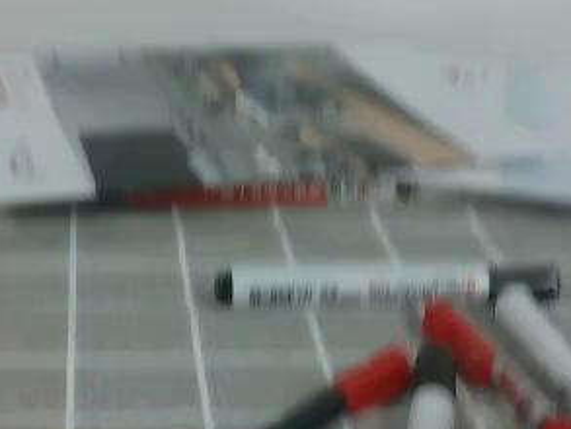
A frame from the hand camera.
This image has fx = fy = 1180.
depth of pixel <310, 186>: 574 millimetres
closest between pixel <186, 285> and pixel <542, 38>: Pixel <186, 285>
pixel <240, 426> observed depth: 406 millimetres
